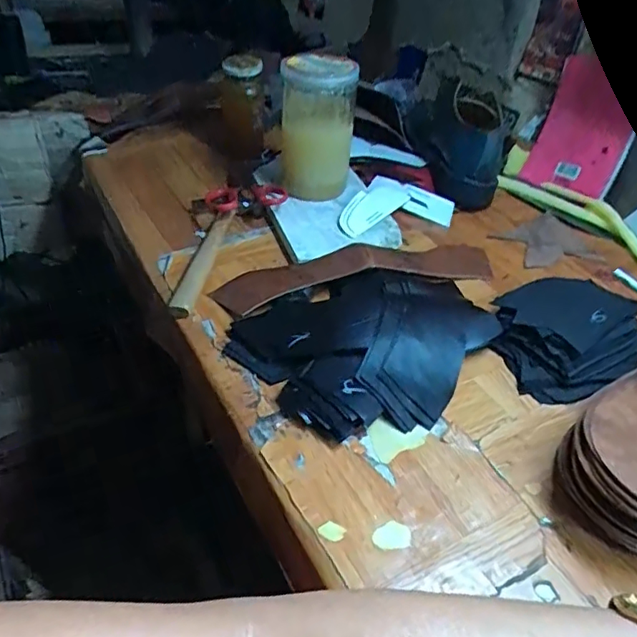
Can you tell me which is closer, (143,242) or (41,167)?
(143,242)

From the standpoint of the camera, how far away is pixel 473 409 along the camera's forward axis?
0.503m

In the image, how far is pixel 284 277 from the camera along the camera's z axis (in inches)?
24.30

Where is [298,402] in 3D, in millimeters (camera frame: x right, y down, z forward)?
(-17, 73, 487)

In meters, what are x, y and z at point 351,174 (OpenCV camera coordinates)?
(0.048, -0.208, 0.811)

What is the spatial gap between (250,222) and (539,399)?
40.9 cm

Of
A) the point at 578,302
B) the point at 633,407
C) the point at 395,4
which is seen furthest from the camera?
the point at 395,4

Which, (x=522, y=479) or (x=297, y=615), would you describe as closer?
(x=297, y=615)

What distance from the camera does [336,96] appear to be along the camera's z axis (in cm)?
70.6

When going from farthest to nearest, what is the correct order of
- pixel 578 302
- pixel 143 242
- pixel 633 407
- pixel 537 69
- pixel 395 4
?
pixel 395 4 > pixel 537 69 > pixel 143 242 > pixel 578 302 > pixel 633 407

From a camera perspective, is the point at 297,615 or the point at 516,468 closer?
the point at 297,615

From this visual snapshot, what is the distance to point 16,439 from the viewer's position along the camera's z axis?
101.8cm

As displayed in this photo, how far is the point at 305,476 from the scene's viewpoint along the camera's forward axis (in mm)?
442

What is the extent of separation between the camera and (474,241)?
2.477ft

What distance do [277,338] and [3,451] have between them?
2.394ft

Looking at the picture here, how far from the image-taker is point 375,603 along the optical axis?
264 millimetres

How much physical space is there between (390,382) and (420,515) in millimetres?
122

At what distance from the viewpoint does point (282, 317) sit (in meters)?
0.562

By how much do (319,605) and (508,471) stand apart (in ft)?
0.819

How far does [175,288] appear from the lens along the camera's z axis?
0.620 meters

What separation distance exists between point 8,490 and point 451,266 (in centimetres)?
88.9

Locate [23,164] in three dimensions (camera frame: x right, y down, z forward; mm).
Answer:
(-543, -284, 1032)

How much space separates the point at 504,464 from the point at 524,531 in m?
0.061
